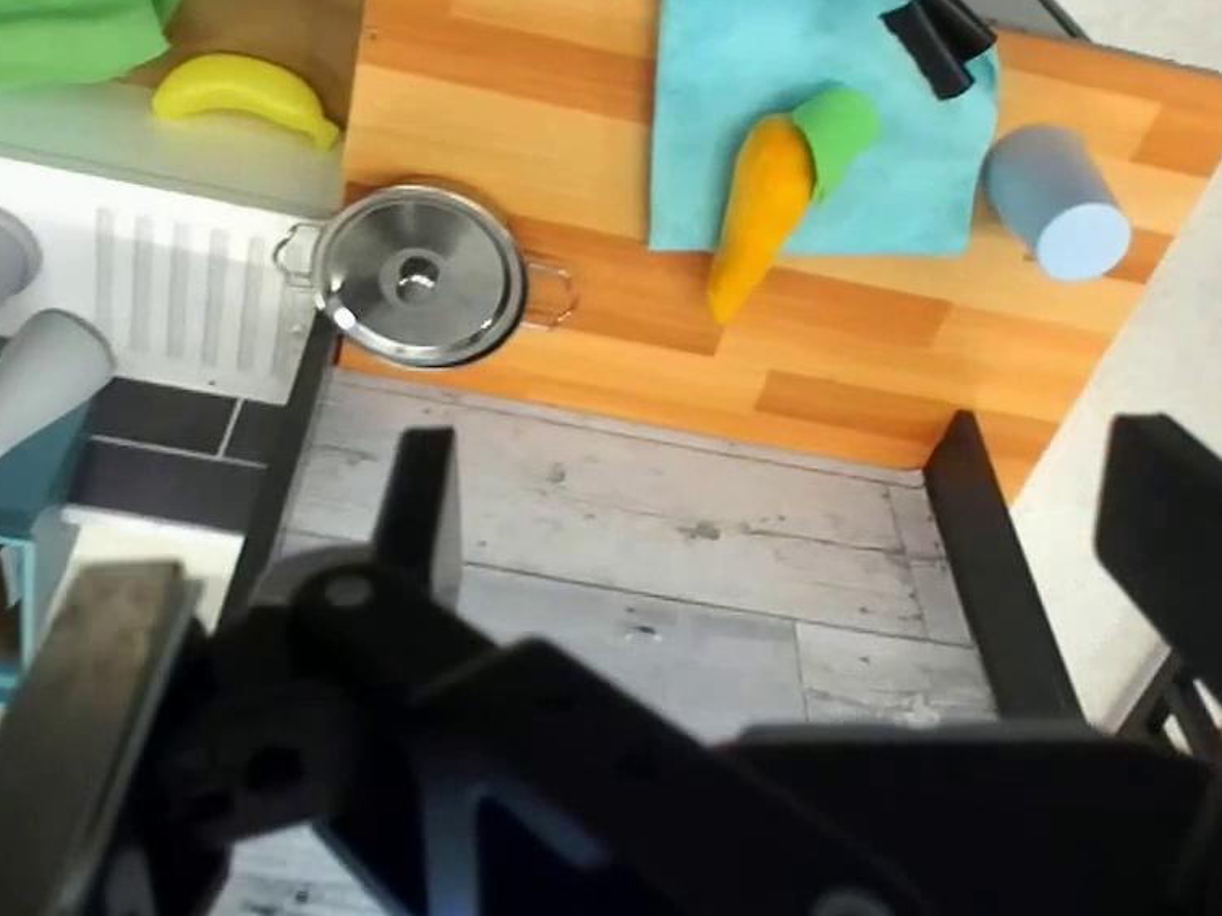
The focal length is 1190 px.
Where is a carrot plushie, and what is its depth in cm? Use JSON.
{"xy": [767, 204], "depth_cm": 52.1}
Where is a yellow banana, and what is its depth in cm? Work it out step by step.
Location: (243, 94)
Edge pixels: (163, 80), (322, 109)
Size in the image = √((322 − 163)² + (109 − 80)²) = 162 px
True size ≈ 8.2 cm
Distance = focal length × true size ÷ size in the image = 1190 × 8.2 ÷ 162 = 60.2 cm
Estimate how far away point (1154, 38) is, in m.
1.11
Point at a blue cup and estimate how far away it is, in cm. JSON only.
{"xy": [1056, 199], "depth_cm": 50.0}
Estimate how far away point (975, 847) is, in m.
0.09
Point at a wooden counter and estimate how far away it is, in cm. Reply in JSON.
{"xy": [520, 59], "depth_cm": 52.2}
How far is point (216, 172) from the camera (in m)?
0.60
